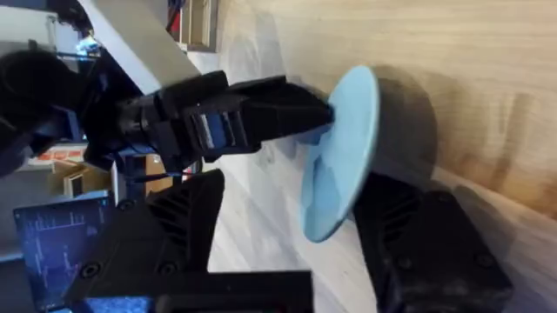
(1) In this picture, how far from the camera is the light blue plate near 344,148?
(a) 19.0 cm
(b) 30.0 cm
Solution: (a)
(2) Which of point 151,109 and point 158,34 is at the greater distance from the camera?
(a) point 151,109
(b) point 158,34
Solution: (b)
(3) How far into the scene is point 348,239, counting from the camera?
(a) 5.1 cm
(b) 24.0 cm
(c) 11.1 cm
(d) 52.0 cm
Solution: (b)
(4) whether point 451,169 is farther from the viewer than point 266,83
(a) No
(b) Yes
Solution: (a)
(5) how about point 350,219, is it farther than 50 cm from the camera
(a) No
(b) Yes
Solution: (a)
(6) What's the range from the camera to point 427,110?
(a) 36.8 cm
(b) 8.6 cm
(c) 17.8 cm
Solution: (c)
